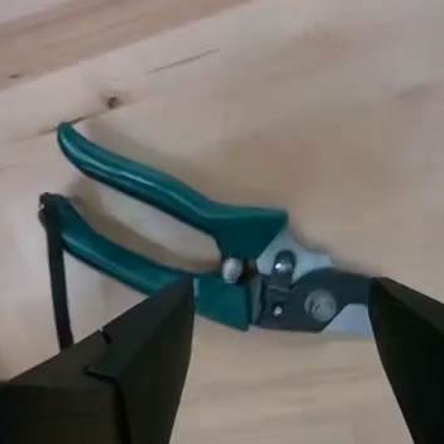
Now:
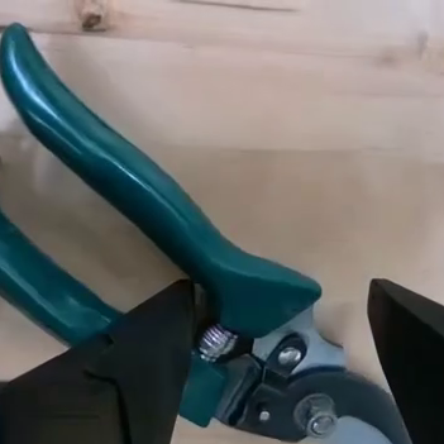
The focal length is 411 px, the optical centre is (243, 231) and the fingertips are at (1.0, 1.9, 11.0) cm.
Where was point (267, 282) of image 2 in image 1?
[244, 219]
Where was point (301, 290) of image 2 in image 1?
[271, 219]
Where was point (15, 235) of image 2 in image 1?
[99, 237]
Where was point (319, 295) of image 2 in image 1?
[284, 218]
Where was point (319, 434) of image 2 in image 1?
[324, 318]
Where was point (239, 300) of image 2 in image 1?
[230, 237]
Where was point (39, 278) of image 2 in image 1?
[121, 254]
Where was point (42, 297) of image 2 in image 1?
[124, 269]
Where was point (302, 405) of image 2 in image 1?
[304, 299]
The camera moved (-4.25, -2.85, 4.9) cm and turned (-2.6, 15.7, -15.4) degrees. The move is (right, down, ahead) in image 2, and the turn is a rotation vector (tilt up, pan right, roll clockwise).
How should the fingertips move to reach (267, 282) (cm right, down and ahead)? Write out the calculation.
Match in image 1: (244, 219)
Lens distortion: small
Without the rotation = (244, 219) rotated by (2.6, -15.7, 15.4) degrees = (136, 185)
Disparity in x = 136 − 267 = -131 px
Pixels from centre = 136 − 243 = -107 px
Depth = (focal length × move right − pixels from centre × move ahead) / disparity = (411 × (-4.25) − (-107) × 4.9) / (-131) = (-1746.75 − (-524.3)) / (-131) = -1222.45 / (-131) = 9.3 cm
Right of the camera = (x − centre x) × depth / focal length = (267 − 243) × 9.3 / 411 = 0.5 cm
Down from the camera = (y − centre y) × depth / focal length = (282 − 231) × 9.3 / 411 = 1.2 cm
Offset = (right, down, depth) − fingertips = (0.5, 1.2, 9.3) − (1.0, 1.9, 11.0) = (-0.5, -0.7, -1.7) cm
Between the fingers? maybe
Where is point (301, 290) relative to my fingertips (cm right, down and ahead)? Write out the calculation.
Match in image 1: (271, 219)
Lens distortion: small
Without the rotation = (271, 219) rotated by (2.6, -15.7, 15.4) degrees = (163, 193)
Disparity in x = 163 − 301 = -138 px
Pixels from centre = 163 − 243 = -80 px
Depth = (focal length × move right − pixels from centre × move ahead) / disparity = (411 × (-4.25) − (-80) × 4.9) / (-138) = (-1746.75 − (-392)) / (-138) = -1354.75 / (-138) = 9.8 cm
Right of the camera = (x − centre x) × depth / focal length = (301 − 243) × 9.8 / 411 = 1.4 cm
Down from the camera = (y − centre y) × depth / focal length = (290 − 231) × 9.8 / 411 = 1.4 cm
Offset = (right, down, depth) − fingertips = (1.4, 1.4, 9.8) − (1.0, 1.9, 11.0) = (0.4, -0.5, -1.2) cm
Between the fingers? yes
